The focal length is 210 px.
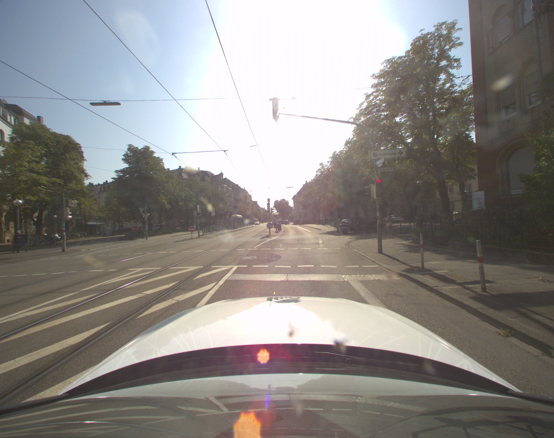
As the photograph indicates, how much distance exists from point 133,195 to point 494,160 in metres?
39.6

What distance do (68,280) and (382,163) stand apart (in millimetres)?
11011

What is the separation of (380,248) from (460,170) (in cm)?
1968

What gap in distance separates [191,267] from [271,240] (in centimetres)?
875

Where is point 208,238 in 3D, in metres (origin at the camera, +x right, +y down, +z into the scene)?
(-7.22, 2.03, 20.63)

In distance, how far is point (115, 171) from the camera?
96.4 feet

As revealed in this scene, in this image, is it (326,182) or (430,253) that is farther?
(326,182)

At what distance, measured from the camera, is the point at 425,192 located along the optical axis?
38.3m

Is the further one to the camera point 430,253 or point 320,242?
point 320,242

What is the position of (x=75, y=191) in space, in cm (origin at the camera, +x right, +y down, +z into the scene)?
(-2638, -328, 2666)

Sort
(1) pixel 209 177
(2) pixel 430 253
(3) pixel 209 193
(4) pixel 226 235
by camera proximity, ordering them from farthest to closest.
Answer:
1. (1) pixel 209 177
2. (3) pixel 209 193
3. (4) pixel 226 235
4. (2) pixel 430 253

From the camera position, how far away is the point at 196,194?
48047 millimetres

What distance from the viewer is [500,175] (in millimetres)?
11340

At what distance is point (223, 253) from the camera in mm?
9973

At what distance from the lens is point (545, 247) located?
5.18 m

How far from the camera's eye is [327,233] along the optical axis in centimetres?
2200

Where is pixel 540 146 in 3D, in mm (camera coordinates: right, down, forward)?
(6281, -1697, 5009)

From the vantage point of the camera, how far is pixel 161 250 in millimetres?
11950

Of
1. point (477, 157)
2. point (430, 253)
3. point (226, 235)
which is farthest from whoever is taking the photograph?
point (226, 235)

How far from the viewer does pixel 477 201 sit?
10840 millimetres

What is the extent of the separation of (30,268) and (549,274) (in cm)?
1694

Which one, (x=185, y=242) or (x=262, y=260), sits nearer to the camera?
(x=262, y=260)

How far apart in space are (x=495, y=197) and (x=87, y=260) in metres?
21.9
